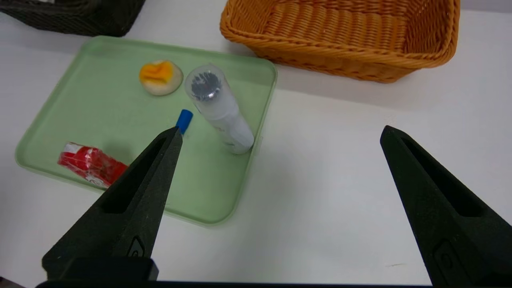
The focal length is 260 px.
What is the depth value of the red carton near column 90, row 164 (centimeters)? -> 29.6 centimeters
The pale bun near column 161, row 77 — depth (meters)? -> 0.403 meters
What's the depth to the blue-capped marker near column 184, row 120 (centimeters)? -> 39.1 centimeters
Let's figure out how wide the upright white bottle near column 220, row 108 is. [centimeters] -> 3.8 centimeters
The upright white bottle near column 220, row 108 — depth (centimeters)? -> 25.3 centimeters
